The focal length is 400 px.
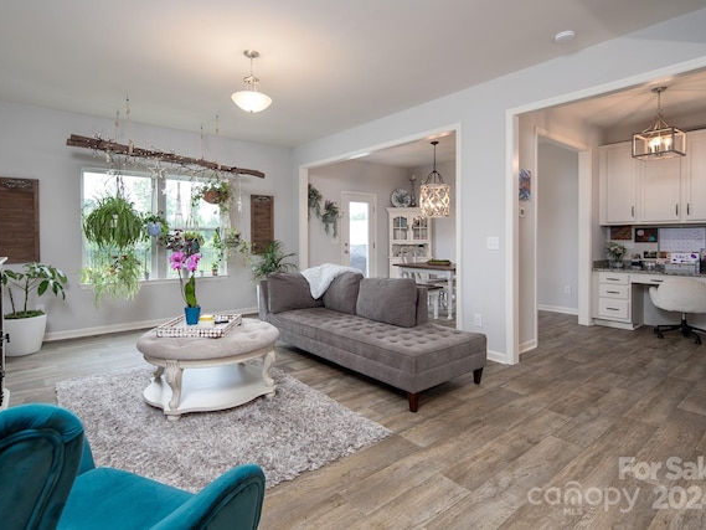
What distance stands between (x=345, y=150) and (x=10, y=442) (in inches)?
215

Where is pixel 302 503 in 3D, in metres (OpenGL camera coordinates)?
(-0.23, -1.08, -1.81)

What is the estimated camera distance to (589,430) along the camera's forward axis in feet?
8.16

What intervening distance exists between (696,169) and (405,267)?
12.4 feet

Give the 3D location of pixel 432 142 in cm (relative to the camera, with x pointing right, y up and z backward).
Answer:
(121, 187, -607)

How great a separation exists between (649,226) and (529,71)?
3.24m

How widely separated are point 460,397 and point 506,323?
1.12 metres

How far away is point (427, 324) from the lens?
3515mm

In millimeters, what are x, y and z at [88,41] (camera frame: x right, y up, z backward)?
(-2007, 1697, -3008)

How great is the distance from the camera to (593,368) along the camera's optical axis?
3.66m

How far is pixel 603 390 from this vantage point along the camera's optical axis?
3.12 metres

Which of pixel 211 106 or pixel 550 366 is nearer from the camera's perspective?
pixel 550 366

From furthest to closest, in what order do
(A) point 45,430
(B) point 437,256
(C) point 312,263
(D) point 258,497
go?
1. (B) point 437,256
2. (C) point 312,263
3. (D) point 258,497
4. (A) point 45,430

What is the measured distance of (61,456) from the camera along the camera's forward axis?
20.2 inches

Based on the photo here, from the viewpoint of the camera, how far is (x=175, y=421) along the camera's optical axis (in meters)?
2.55

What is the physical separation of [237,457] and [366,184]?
20.6ft

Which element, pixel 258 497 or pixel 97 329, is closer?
pixel 258 497

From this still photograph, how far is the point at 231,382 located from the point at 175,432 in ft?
2.09

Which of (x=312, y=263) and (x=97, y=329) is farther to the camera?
(x=312, y=263)

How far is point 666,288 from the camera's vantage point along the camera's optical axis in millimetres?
4488

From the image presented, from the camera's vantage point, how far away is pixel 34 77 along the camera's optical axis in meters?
3.68

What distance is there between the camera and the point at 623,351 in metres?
4.16

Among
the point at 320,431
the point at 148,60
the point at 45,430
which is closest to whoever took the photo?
the point at 45,430
